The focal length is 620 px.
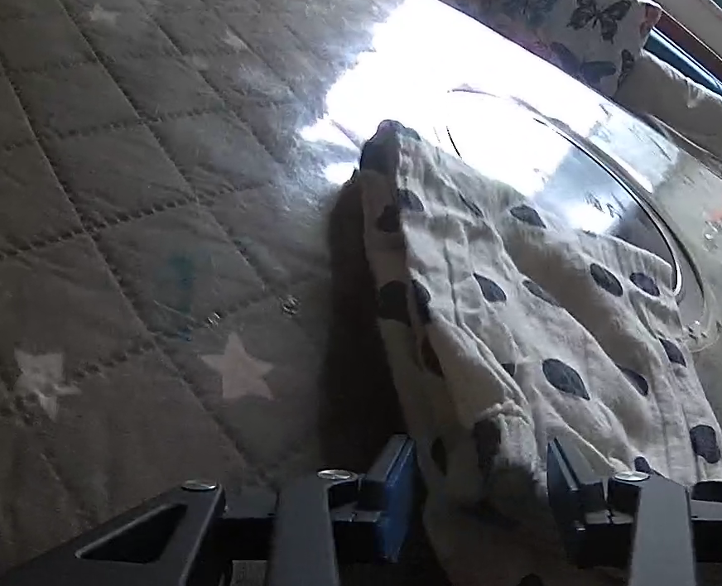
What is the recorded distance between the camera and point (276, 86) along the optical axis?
0.37 metres

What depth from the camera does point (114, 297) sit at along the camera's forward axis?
20.9cm

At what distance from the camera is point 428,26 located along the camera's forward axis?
2.019 ft

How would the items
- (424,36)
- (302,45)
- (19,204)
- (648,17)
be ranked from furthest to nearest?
1. (648,17)
2. (424,36)
3. (302,45)
4. (19,204)

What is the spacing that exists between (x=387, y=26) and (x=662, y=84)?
6.613ft

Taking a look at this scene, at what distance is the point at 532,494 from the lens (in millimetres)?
144

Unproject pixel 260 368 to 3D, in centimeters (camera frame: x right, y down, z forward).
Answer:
(-3.7, 2.7, 22.0)

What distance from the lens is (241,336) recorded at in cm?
22.6

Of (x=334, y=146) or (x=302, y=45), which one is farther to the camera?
(x=302, y=45)

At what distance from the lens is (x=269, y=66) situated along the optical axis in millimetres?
382

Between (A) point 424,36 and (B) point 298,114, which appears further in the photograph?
(A) point 424,36

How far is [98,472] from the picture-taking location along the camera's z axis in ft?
0.54

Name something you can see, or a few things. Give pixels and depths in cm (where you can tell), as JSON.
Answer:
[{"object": "grey quilted table cover", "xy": [64, 149], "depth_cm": 24.4}, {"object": "round glass turntable", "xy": [613, 198]}]

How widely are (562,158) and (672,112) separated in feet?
6.62

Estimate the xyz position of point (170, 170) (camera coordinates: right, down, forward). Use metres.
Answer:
(-0.089, -0.055, 0.269)

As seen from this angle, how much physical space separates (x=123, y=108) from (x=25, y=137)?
2.32 inches

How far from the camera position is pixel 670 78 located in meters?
2.09

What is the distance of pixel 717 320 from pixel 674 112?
2052 millimetres
